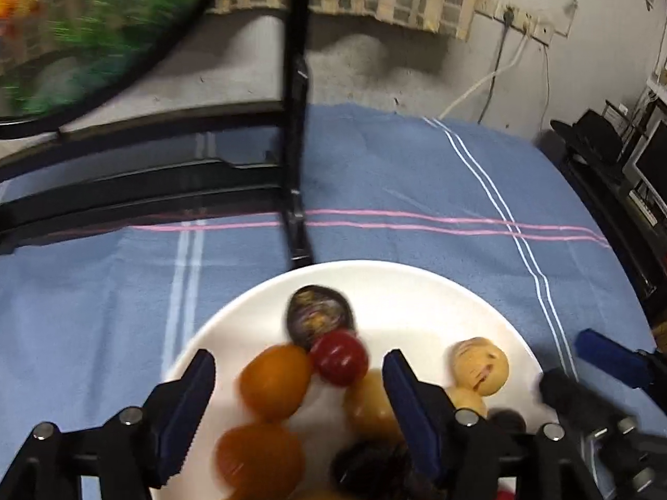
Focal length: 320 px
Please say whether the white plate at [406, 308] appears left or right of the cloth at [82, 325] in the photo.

Right

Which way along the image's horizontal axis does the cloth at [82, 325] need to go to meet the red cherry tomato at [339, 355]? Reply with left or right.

Right

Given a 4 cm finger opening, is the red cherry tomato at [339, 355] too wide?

No

